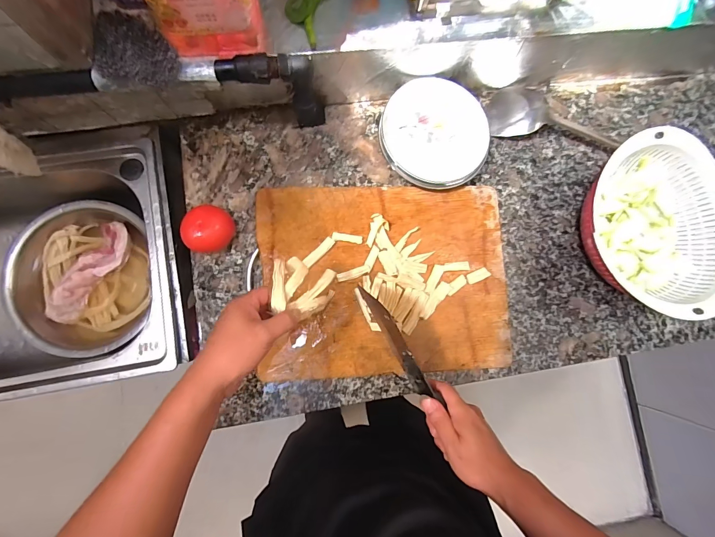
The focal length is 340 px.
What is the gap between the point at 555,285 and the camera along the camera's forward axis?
1.902ft

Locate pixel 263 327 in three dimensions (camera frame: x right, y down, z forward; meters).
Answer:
(-0.093, 0.058, 0.336)

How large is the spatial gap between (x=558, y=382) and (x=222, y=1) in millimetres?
1644

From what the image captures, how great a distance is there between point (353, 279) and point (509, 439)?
1.45 m

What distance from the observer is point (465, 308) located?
0.54 m

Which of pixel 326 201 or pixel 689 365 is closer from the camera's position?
pixel 326 201

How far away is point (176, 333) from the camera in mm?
527

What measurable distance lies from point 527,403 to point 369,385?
128.6cm

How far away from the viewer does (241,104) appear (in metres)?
0.55

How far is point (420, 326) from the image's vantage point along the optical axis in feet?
1.74

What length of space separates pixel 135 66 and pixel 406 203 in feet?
1.28

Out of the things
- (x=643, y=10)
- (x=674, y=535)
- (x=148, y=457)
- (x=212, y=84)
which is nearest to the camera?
(x=148, y=457)

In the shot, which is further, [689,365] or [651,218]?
[689,365]

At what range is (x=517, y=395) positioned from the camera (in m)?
1.54

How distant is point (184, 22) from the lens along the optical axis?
0.38 meters

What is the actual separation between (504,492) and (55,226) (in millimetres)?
826

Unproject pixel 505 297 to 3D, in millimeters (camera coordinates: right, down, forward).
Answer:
(239, 47, 548)

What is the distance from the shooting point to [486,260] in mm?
549

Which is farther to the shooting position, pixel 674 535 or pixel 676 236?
pixel 674 535

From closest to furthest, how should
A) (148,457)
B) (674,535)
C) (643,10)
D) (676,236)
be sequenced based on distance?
1. (148,457)
2. (643,10)
3. (676,236)
4. (674,535)

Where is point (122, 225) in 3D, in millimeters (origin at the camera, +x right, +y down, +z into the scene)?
(-446, -82, 647)

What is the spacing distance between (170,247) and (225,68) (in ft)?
0.92

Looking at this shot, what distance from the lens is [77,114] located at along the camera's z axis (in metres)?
0.51
